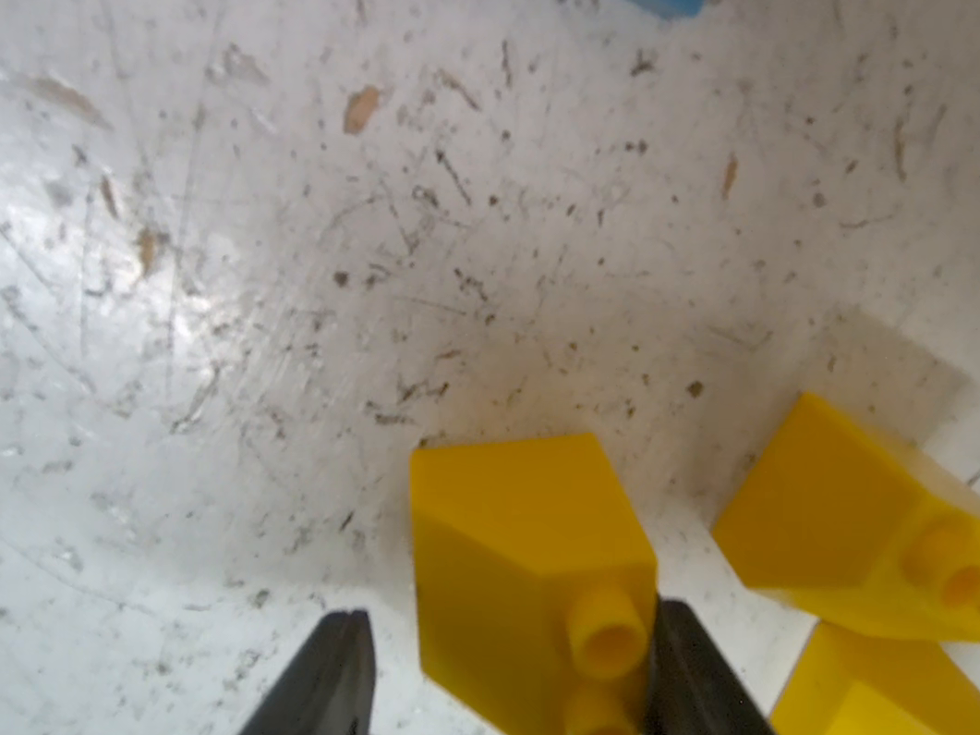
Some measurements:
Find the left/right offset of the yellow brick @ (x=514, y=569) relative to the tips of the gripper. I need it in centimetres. Right by 0.2 cm
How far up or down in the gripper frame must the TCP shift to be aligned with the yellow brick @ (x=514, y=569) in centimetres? Up by 2.6 cm
